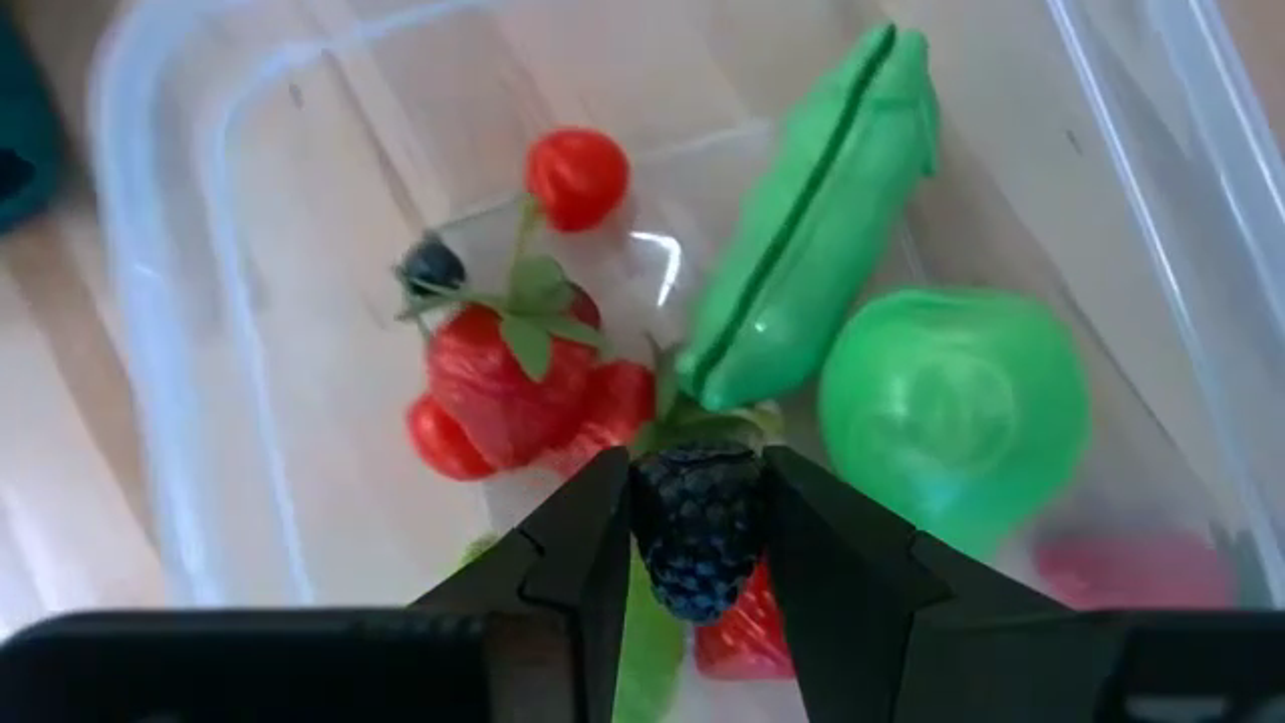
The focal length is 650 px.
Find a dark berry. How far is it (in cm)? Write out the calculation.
Pixel: (697, 491)
Edges: (698, 442), (698, 623)
Apparent span = 623 - 442 = 181 px
Physical span ≈ 2.7 cm
Depth = focal length · physical span / apparent span = 650 · 2.7 / 181 = 9.7 cm
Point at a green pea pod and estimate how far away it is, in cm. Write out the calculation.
Pixel: (824, 203)
Edges: (754, 187), (878, 258)
Apparent span = √((878 - 754)² + (258 - 187)²) = 143 px
Physical span ≈ 3.1 cm
Depth = focal length · physical span / apparent span = 650 · 3.1 / 143 = 14.1 cm
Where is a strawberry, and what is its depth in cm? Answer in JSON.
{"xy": [743, 651], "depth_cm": 13.3}
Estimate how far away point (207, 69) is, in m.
0.18
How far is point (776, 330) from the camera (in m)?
0.13
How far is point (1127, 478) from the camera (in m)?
0.15
